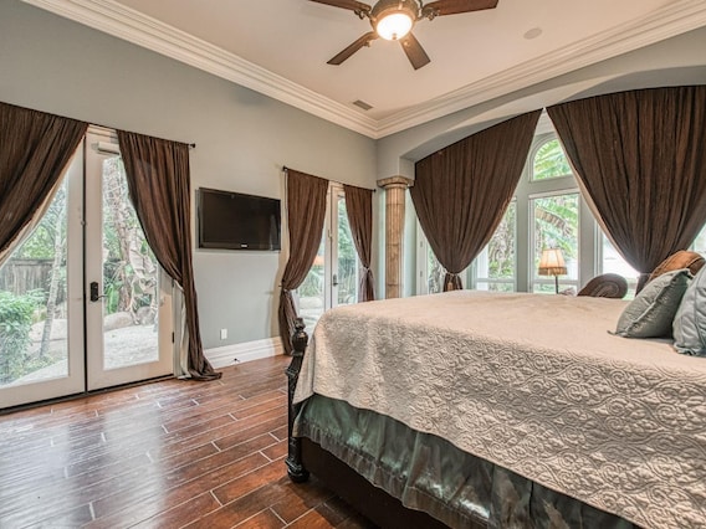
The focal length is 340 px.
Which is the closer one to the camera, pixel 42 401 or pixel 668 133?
pixel 42 401

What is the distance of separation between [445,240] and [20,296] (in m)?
5.02

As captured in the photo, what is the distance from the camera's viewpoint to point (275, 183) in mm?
4411

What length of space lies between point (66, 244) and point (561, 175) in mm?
5919

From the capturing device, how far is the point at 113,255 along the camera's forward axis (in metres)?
3.19

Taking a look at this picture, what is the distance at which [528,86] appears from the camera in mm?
4200

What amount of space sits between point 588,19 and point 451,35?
1.25m

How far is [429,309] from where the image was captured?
5.97ft

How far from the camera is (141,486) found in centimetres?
181

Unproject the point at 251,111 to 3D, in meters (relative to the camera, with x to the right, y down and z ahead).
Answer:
(-1.24, -1.87, 4.18)

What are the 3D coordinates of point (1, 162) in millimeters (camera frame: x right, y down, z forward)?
(-2690, -786, 2590)

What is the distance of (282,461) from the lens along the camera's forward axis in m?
2.06

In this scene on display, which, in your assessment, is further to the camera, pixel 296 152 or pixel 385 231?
pixel 385 231

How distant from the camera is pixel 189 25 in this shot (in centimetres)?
331

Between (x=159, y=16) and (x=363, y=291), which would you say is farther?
(x=363, y=291)

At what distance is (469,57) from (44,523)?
16.4 ft

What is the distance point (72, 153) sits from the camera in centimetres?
288

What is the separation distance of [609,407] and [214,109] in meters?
4.26

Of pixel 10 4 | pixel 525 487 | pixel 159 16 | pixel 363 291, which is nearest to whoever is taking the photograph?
pixel 525 487

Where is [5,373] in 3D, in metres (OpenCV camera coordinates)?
(-2.75, 0.86, 2.68)

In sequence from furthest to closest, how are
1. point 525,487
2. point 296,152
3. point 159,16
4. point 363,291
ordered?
point 363,291 → point 296,152 → point 159,16 → point 525,487

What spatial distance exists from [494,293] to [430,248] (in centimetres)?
328

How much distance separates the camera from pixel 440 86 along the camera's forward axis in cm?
450
